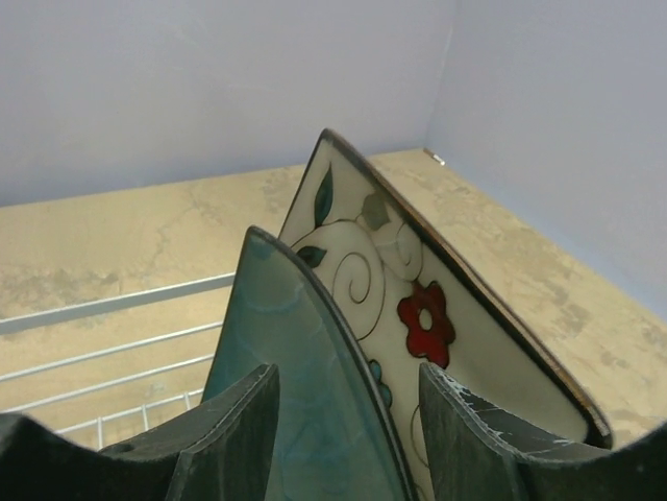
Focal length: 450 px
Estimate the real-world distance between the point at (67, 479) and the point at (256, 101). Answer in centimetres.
Approx. 66.6 centimetres
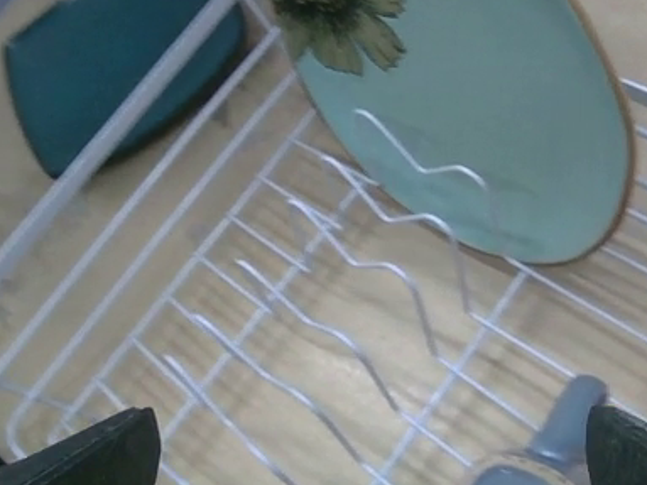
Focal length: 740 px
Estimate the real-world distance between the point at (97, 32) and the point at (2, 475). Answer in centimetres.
Approx. 51.6 centimetres
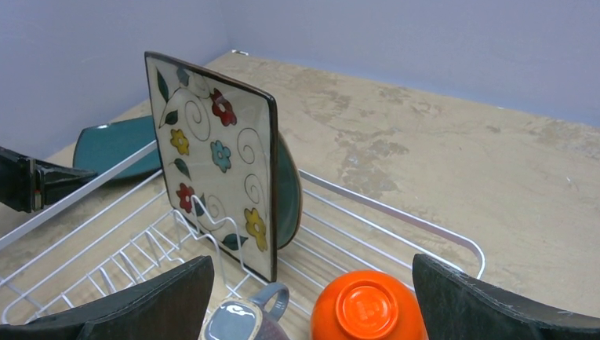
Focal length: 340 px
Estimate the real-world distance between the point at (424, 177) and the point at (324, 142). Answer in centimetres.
Approx. 18.0 centimetres
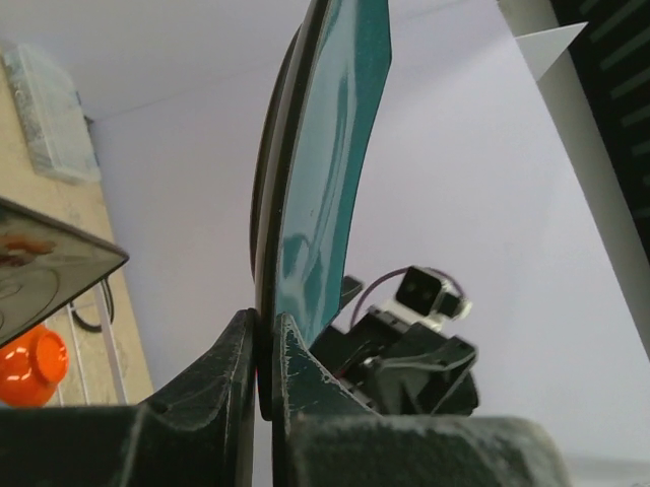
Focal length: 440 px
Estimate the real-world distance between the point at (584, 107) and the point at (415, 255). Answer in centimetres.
Approx. 167.7 centimetres
